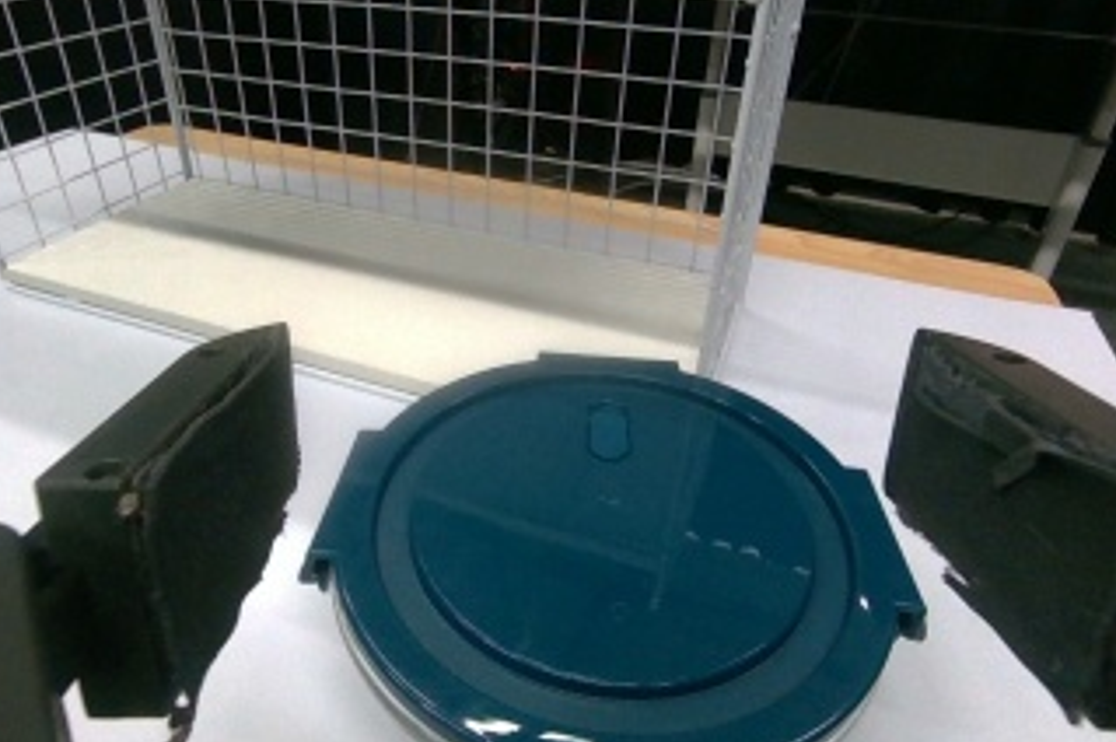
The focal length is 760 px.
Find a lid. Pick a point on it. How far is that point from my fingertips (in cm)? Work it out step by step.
Where the fingertips would meet: at (576, 379), depth ≈ 11.2 cm
Lid: at (606, 554), depth ≈ 19.2 cm
Forward = object depth - fingertip depth = 19.2 - 11.2 = 8.0 cm
Right of the fingertips ≈ 1.4 cm
Down from the fingertips ≈ 4.9 cm
Total distance = √(forward² + right² + down²) = √(8.0² + 1.4² + 4.9²) = 9.5 cm
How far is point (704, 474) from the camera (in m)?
0.218
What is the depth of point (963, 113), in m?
1.659
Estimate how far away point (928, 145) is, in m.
1.595
